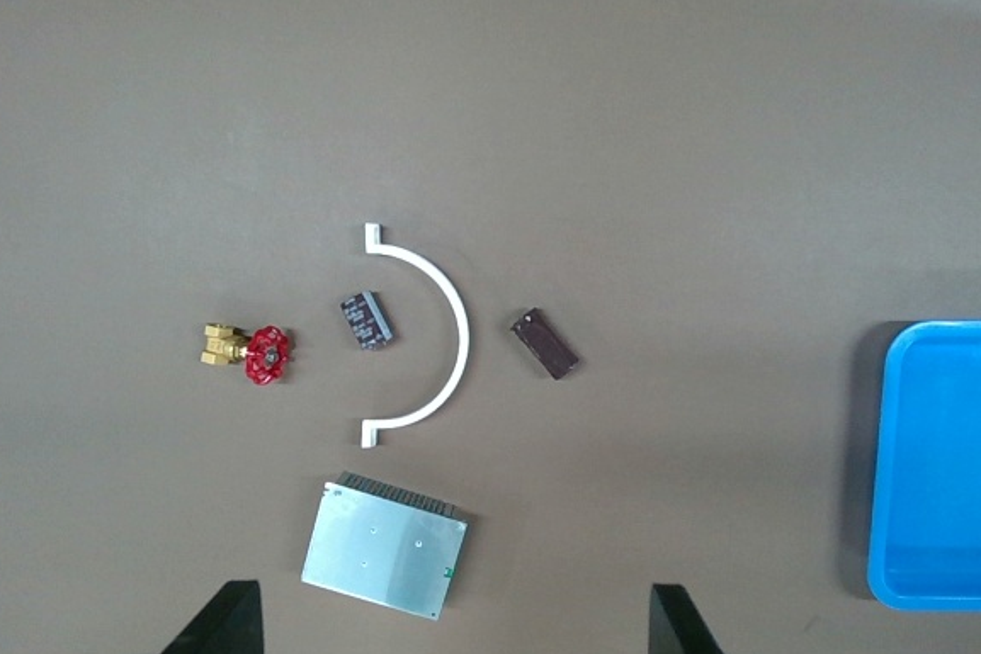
1. In a left-right mirrored copy of the photo, which side of the dark brown electrolytic capacitor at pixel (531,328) is the red valve on, right or left?
1: left 2: right
2
2. If the red valve is dragged toward the dark brown electrolytic capacitor, which side of the red valve trails, right or left?
1: right 2: left
2
